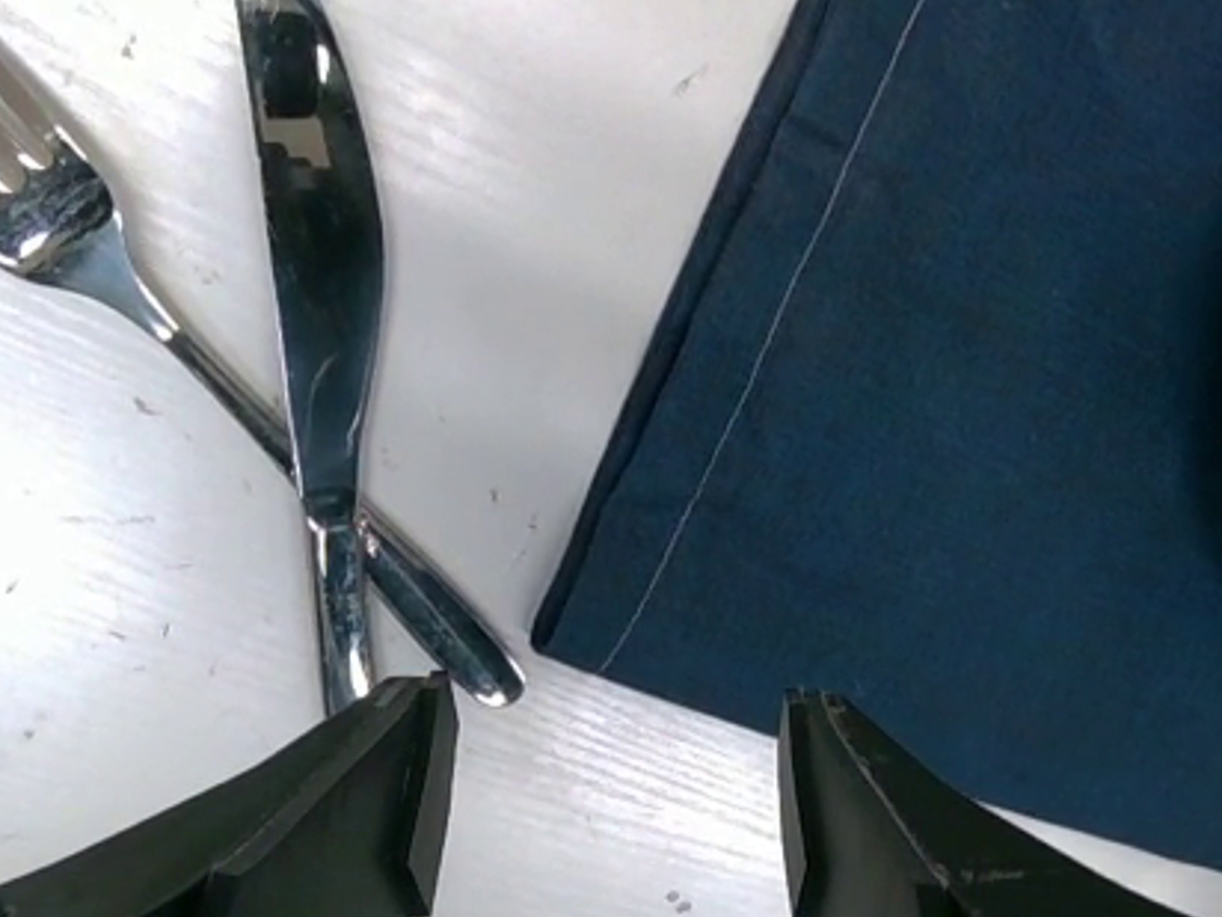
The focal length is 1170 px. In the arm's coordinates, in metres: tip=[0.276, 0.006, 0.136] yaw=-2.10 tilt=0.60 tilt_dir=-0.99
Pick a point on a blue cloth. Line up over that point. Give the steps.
Blue cloth: at (929, 479)
Going straight down, the gripper lands at: (470, 468)
Gap right in the image ≈ 0.114 m
Gap up in the image ≈ -0.009 m
Image right, in the arm's axes = (cos(yaw), sin(yaw)) = (cos(-2.10), sin(-2.10)) = (-0.505, -0.863)
Image up, in the arm's axes = (-sin(yaw), cos(yaw)) = (0.863, -0.505)
Move = gap right · image right + gap up · image up = 0.114 · (-0.505, -0.863) + (-0.009) · (0.863, -0.505) = (-0.065, -0.094) m
Goal = tip + move = (0.276, 0.006) + (-0.065, -0.094) = (0.211, -0.088) m
Length of the move = √((-0.065)² + (-0.094)²) = 0.114 m
Lined up to begin with (within 0.02 m)? 0.114 ≥ 0.02, so no
